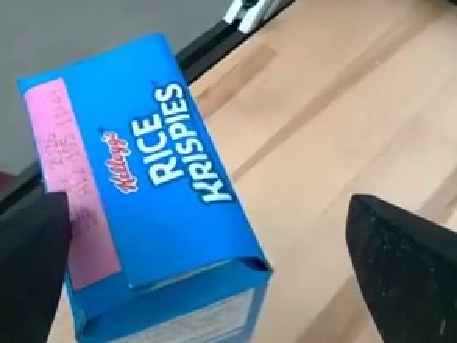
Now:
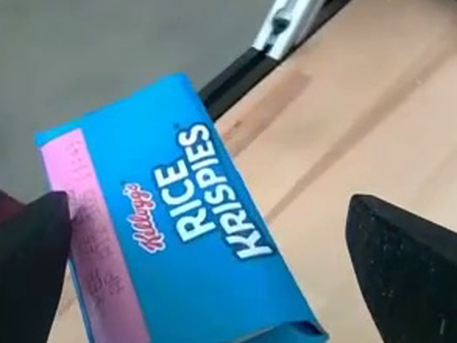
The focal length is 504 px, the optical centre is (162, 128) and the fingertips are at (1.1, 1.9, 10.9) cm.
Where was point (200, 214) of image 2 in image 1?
[171, 162]
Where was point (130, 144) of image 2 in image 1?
[109, 95]
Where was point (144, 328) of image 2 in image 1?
[115, 257]
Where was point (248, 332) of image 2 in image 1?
[205, 265]
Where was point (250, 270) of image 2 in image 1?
[211, 213]
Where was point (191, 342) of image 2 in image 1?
[154, 272]
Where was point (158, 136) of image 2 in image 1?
[136, 90]
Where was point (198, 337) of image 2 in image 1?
[161, 269]
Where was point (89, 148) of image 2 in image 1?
[70, 97]
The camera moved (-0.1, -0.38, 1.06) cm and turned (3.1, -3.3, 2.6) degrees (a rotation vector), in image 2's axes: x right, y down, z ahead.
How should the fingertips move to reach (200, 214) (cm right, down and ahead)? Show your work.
Same point in image 1: (171, 162)
Lens distortion: small
Without the rotation = (171, 162) rotated by (-3.1, 3.3, -2.6) degrees = (202, 189)
Parallax in y = 189 - 214 = -25 px
Pixels from centre = 189 - 128 = 61 px
Depth = (focal length * move down - pixels from centre * move ahead) / parallax = (504 * (-0.38) - 61 * 1.06) / (-25) = (-191.52 - 64.66) / (-25) = -256.18 / (-25) = 10.2 cm
Right of the camera = (x - centre x) * depth / focal length = (200 - 162) * 10.2 / 504 = 0.8 cm
Down from the camera = (y - centre y) * depth / focal length = (214 - 128) * 10.2 / 504 = 1.7 cm
From the fingertips = (right, down, depth) - fingertips = (0.8, 1.7, 10.2) - (1.1, 1.9, 10.9) = (-0.3, -0.2, -0.7) cm
Between the fingers? yes
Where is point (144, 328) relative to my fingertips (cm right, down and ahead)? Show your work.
Same point in image 1: (115, 257)
Lens distortion: small
Without the rotation = (115, 257) rotated by (-3.1, 3.3, -2.6) degrees = (150, 287)
Parallax in y = 287 - 328 = -41 px
Pixels from centre = 287 - 128 = 159 px
Depth = (focal length * move down - pixels from centre * move ahead) / parallax = (504 * (-0.38) - 159 * 1.06) / (-41) = (-191.52 - 168.54) / (-41) = -360.06 / (-41) = 8.8 cm
Right of the camera = (x - centre x) * depth / focal length = (144 - 162) * 8.8 / 504 = -0.3 cm
Down from the camera = (y - centre y) * depth / focal length = (328 - 128) * 8.8 / 504 = 3.5 cm
From the fingertips = (right, down, depth) - fingertips = (-0.3, 3.5, 8.8) - (1.1, 1.9, 10.9) = (-1.4, 1.6, -2.1) cm
Between the fingers? maybe
